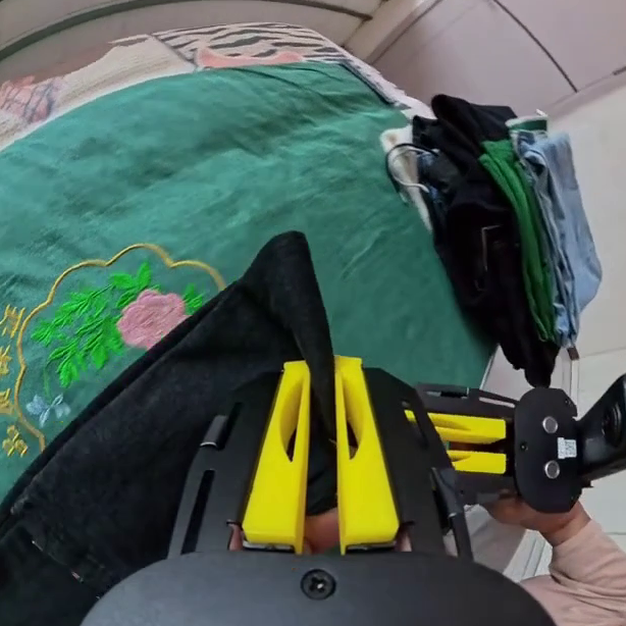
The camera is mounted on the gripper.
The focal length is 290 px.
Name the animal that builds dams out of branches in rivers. The beaver
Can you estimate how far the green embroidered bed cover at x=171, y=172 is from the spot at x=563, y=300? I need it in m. approx. 0.770 metres
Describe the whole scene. A green cover embroidered with a pink flower and green leaves is spread out, and a black garment lies on it, held by a gripper with yellow jaws. A pile of folded black, green and light blue clothes sits to the right. A second gripper with yellow jaws is held by a hand at the right edge.
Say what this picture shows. A gripper with yellow jaws holds a piece of black fabric over a green embroidered cover, with a stack of folded clothes nearby.
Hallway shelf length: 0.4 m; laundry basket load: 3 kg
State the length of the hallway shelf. The hallway shelf is 0.4 m long.
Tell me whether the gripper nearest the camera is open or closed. It is mostly closed, with its jaws pinching what it holds.
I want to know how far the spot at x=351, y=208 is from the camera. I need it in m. approx. 0.536 metres
